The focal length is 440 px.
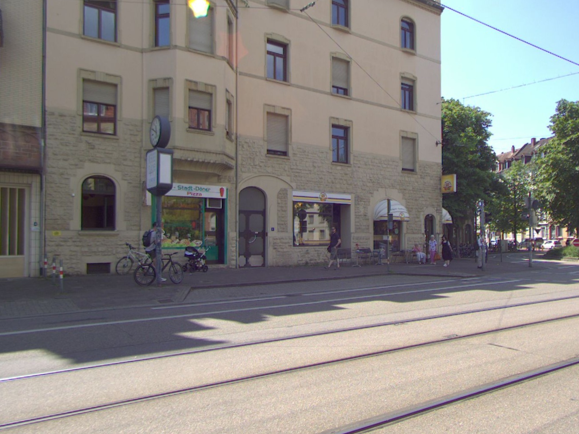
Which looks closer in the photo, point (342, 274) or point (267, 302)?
point (267, 302)

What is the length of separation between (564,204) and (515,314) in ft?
131

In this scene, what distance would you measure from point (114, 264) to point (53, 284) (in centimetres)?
374

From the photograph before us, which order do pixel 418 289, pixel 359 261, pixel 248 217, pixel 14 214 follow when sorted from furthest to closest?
pixel 359 261, pixel 248 217, pixel 14 214, pixel 418 289

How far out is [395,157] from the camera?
25.1 meters

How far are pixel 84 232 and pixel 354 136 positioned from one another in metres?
13.9

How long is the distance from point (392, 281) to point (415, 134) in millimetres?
12781

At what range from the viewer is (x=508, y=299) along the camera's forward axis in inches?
382

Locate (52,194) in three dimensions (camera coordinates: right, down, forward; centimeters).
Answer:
(-841, -77, 1629)

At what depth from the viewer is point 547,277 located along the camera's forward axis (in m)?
15.8

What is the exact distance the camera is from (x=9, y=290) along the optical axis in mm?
12232

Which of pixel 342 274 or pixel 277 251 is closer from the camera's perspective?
pixel 342 274

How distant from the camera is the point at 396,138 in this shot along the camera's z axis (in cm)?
2520

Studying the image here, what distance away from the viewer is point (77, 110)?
55.1 ft

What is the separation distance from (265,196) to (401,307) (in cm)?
1245

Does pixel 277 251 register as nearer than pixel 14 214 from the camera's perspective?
No

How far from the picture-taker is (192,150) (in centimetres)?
1782

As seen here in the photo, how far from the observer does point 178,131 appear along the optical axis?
57.5ft

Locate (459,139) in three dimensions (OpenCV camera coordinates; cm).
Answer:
(1324, -580, 3353)

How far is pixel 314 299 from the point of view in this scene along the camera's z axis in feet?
35.9

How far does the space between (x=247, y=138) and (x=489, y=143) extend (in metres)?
33.0

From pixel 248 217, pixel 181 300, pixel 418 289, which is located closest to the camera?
pixel 181 300

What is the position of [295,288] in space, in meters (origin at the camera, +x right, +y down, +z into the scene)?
(0.22, 2.20, 13.97)
